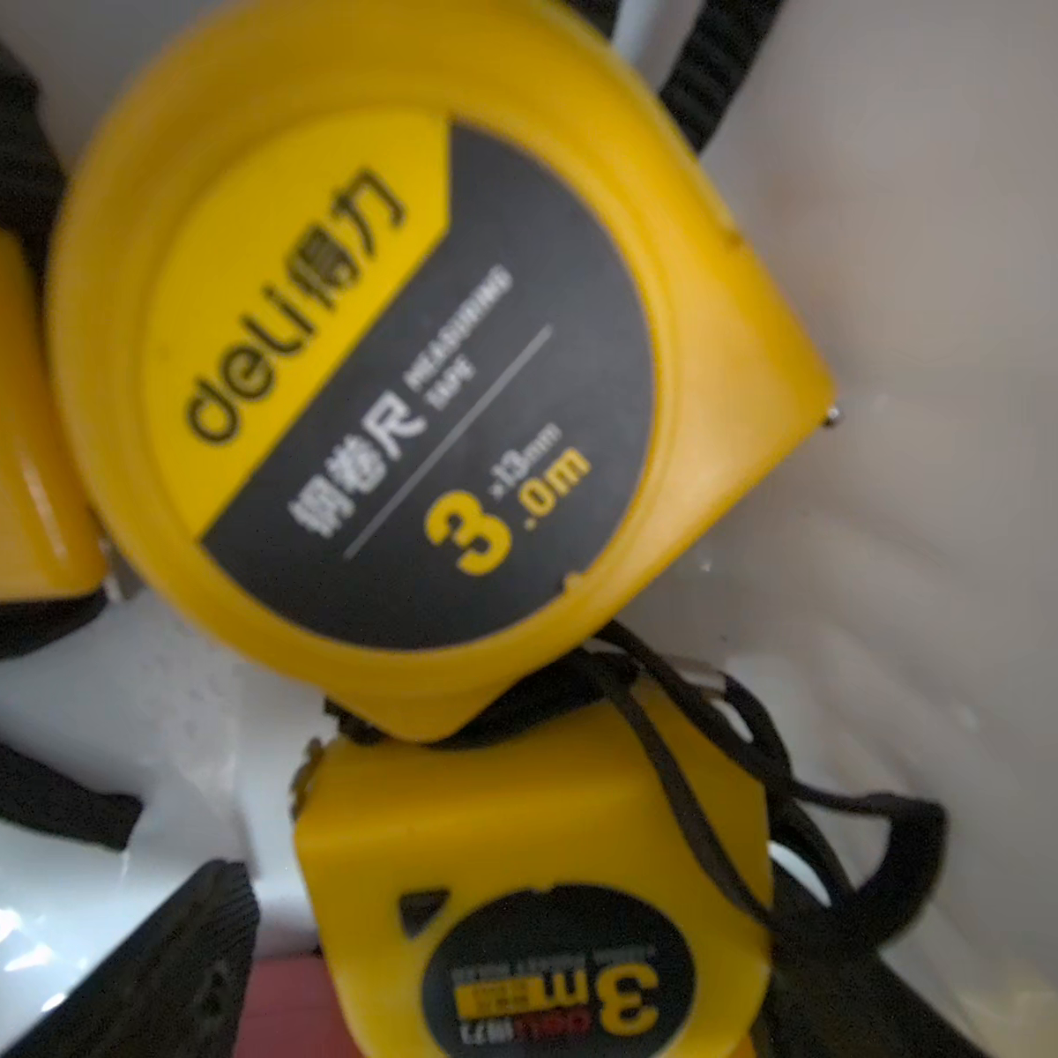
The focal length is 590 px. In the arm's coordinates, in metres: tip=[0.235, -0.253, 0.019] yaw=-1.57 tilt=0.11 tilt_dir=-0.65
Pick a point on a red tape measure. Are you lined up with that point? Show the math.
Red tape measure: pixel (285, 1007)
Spot straight below the gripper: (490, 887)
Gap right in the image ≈ -0.035 m
Gap up in the image ≈ -0.023 m
Image right, in the arm's axes = (cos(yaw), sin(yaw)) = (cos(-1.57), sin(-1.57)) = (0.001, -1.000)
Image up, in the arm's axes = (-sin(yaw), cos(yaw)) = (1.000, 0.001)
Move = gap right × image right + gap up × image up = -0.035 × (0.001, -1.000) + (-0.023) × (1.000, 0.001) = (-0.023, 0.035) m
Goal = tip + move = (0.235, -0.253) + (-0.023, 0.035) = (0.212, -0.218) m
Distance to move = √((-0.023)² + 0.035²) = 0.042 m
Lined up (within 0.02 m)? 0.042 ≥ 0.02, so no
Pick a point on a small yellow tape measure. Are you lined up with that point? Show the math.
Small yellow tape measure: pixel (534, 917)
Spot straight below the gripper: (490, 887)
Gap right in the image ≈ 0.004 m
Gap up in the image ≈ 0.018 m (measured parallel to the ground, though from here the point appears below the landing spot)
Image right, in the arm's axes = (cos(yaw), sin(yaw)) = (cos(-1.57), sin(-1.57)) = (0.001, -1.000)
Image up, in the arm's axes = (-sin(yaw), cos(yaw)) = (1.000, 0.001)
Move = gap right × image right + gap up × image up = 0.004 × (0.001, -1.000) + 0.018 × (1.000, 0.001) = (0.018, -0.004) m
Goal = tip + move = (0.235, -0.253) + (0.018, -0.004) = (0.253, -0.257) m
Distance to move = √(0.018² + (-0.004)²) = 0.018 m
Lined up (within 0.02 m)? 0.018 < 0.02, so yes
